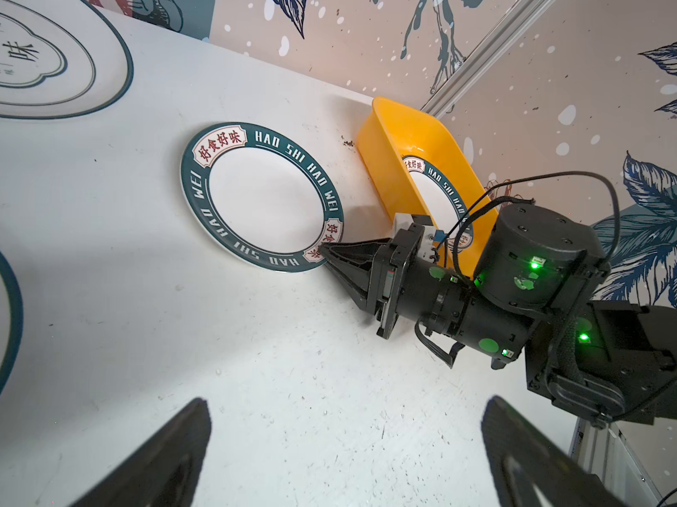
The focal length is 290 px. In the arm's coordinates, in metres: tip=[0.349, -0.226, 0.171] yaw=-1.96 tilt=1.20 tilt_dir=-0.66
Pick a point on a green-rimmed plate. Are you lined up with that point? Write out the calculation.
Green-rimmed plate: at (261, 197)
Going straight down, the gripper lands at: (215, 449)
Offset right in the picture ≈ -0.010 m, after correcting for the viewing angle (in raw pixels, the point is right of the landing spot)
Offset up in the picture ≈ 0.214 m
Picture right, in the arm's axes = (cos(yaw), sin(yaw)) = (cos(-1.96), sin(-1.96)) = (-0.379, -0.925)
Picture up, in the arm's axes = (-sin(yaw), cos(yaw)) = (0.925, -0.379)
Move = offset right * picture right + offset up * picture up = -0.010 * (-0.379, -0.925) + 0.214 * (0.925, -0.379) = (0.202, -0.072) m
New position = tip + move = (0.349, -0.226) + (0.202, -0.072) = (0.551, -0.298) m
Distance to move = sqrt(0.202^2 + (-0.072)^2) = 0.214 m
Lined up (within 0.02 m)? 0.214 >= 0.02, so no
